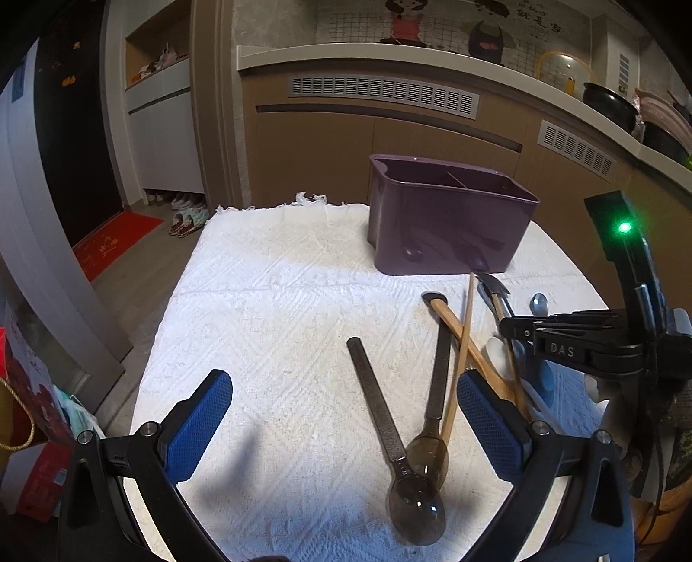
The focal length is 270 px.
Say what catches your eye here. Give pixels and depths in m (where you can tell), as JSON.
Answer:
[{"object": "white towel", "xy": [281, 303], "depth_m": 0.243}, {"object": "purple divided utensil holder", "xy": [450, 221], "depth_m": 0.236}, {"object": "red doormat", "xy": [117, 242]}, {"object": "small metal spatula", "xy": [493, 285], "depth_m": 0.271}]

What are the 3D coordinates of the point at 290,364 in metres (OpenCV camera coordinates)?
(-0.042, 0.054, 0.199)

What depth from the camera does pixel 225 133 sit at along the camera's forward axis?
74.8 cm

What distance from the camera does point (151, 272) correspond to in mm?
1028

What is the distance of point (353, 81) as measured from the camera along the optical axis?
0.605 m

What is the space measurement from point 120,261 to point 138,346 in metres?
0.713

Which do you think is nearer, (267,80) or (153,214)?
(267,80)

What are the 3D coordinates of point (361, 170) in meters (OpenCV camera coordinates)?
(0.053, -0.404, 0.804)

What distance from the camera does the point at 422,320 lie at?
23.8 cm

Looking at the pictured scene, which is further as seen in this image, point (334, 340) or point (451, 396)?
point (334, 340)

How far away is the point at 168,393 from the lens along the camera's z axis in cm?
16.7

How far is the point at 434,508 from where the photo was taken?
0.115 m

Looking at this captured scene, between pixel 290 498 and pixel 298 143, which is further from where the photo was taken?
pixel 298 143

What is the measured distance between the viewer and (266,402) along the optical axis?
17.4cm

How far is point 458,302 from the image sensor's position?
256mm

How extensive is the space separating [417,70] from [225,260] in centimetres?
71.1

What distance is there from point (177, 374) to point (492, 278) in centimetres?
33.8

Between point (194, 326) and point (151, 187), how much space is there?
1.980m
